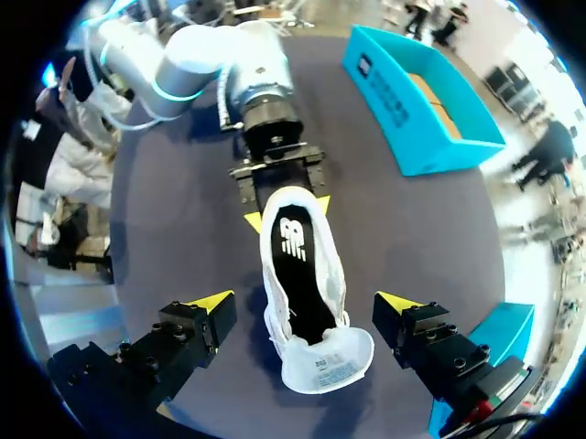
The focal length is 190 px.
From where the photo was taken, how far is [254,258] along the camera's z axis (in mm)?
286

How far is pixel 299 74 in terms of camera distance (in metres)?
0.37

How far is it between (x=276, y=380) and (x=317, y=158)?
1.186ft

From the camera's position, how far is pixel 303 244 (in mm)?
256

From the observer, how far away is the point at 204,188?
11.72 inches

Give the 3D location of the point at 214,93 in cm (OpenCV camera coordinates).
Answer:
(-21.4, -30.9, 33.8)

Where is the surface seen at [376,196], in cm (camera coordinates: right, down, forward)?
(12.5, -5.1, 32.2)

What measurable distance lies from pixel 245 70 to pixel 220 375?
49.0 cm

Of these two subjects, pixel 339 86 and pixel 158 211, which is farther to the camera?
pixel 339 86

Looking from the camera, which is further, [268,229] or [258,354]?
[258,354]

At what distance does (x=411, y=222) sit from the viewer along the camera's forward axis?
320mm

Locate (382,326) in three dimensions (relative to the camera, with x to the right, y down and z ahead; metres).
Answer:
(0.043, 0.057, 0.091)

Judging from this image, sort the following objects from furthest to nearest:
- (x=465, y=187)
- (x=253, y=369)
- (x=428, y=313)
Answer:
(x=465, y=187) → (x=253, y=369) → (x=428, y=313)

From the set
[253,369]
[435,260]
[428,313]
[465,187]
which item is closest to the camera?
[428,313]

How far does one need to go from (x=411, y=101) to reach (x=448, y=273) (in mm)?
337

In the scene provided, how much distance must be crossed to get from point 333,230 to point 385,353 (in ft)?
0.82

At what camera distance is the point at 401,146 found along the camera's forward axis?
309 millimetres

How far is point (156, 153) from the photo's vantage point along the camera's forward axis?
0.987 ft

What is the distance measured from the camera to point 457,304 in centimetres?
29.9

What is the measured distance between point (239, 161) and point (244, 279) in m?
0.20

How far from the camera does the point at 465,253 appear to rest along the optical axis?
1.054 ft

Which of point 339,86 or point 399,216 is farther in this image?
point 339,86

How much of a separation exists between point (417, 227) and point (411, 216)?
2.3 cm
